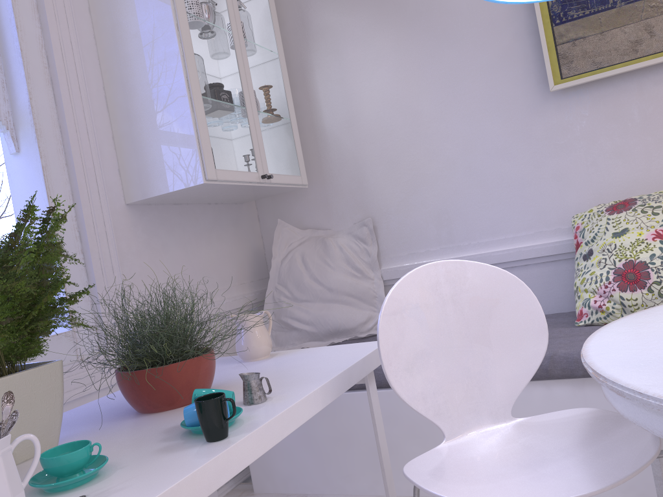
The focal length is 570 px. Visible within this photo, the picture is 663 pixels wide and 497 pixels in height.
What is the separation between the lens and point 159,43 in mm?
2108

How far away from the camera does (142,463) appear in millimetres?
972

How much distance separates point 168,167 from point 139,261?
399mm

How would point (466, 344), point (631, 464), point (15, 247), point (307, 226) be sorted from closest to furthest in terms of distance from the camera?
point (631, 464) < point (15, 247) < point (466, 344) < point (307, 226)

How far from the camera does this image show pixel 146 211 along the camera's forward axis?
2.33 meters

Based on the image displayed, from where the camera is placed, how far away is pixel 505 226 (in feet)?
8.39

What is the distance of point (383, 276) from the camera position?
9.16 ft

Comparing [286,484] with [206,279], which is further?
[206,279]

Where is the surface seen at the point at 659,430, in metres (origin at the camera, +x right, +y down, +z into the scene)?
(0.49, 0.27, 0.85)

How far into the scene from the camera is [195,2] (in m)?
2.20

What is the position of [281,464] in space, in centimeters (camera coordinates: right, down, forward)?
(-20, 85, 226)

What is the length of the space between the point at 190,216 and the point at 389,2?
4.48ft

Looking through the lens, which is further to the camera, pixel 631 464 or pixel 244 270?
pixel 244 270

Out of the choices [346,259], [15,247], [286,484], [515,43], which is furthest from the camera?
[346,259]

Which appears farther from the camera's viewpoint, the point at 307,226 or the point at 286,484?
the point at 307,226

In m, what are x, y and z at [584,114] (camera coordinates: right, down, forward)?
(1.06, -0.56, 2.39)

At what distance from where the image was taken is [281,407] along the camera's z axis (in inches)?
46.1

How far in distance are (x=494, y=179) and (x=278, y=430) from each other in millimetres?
1799

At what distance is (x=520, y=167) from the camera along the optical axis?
2.51 meters

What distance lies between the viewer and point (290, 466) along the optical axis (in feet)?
7.37

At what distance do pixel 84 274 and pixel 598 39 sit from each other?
2.17m

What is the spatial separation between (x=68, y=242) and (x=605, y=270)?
1.88m

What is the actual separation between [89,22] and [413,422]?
194 centimetres
